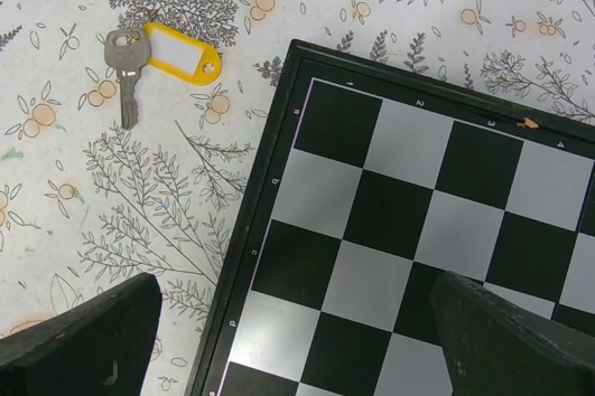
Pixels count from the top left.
Horizontally, the chessboard @ 414,185 is offset from the gripper to the right.
The range from the camera to the chessboard @ 414,185 is 0.23 metres.
